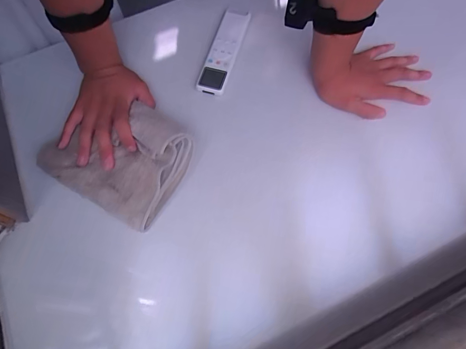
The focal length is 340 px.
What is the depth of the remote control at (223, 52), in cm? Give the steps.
Edges: (238, 12), (207, 93)
Real size across the line of sight ≈ 14.4 cm
Apparent size = √((238 - 207)² + (93 - 12)²) = 87 px
Distance = focal length · real size / apparent size = 340 · 14.4 / 87 = 56.3 cm
